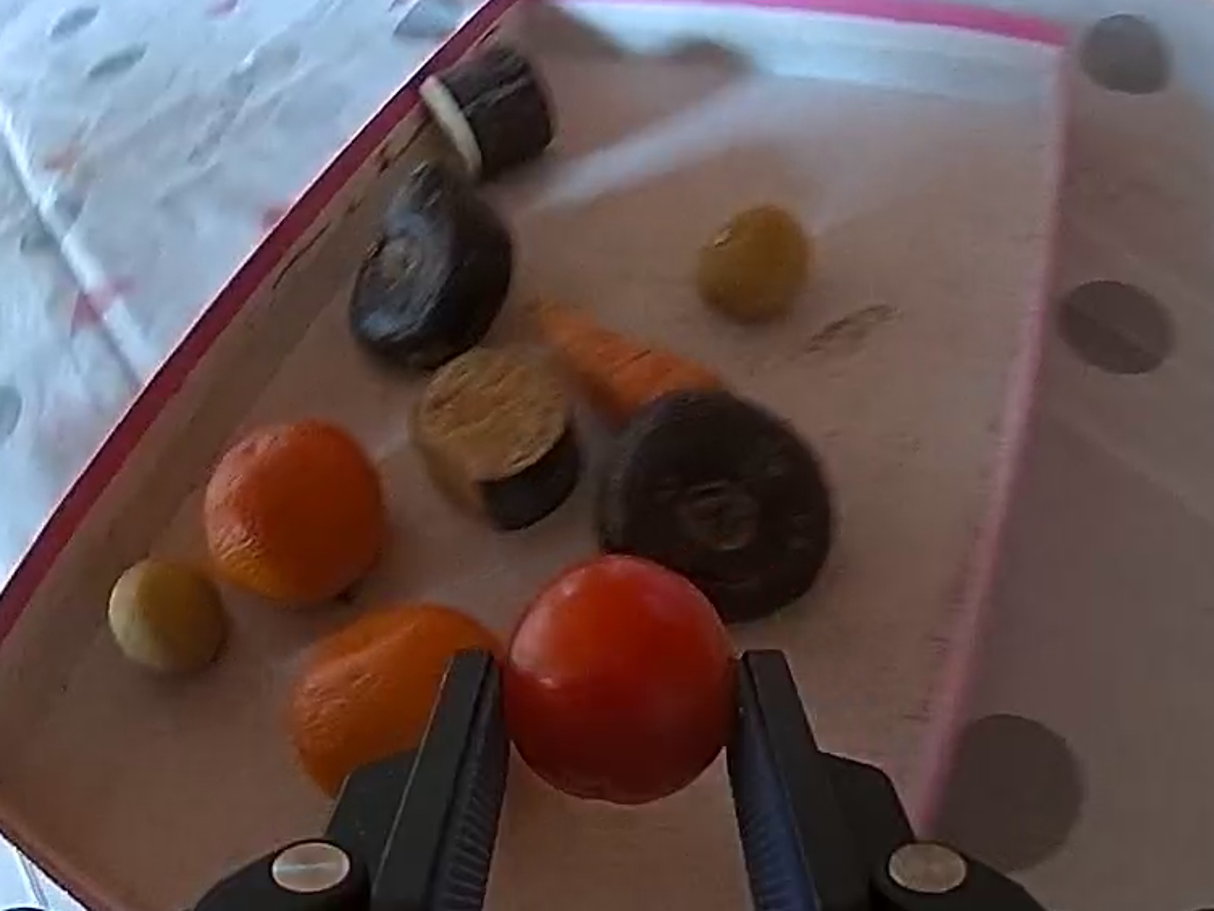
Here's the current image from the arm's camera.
The small red tomato is how far from the camera? -> about 0.107 m
Determine the physical width of the small red tomato. -> about 0.026 m
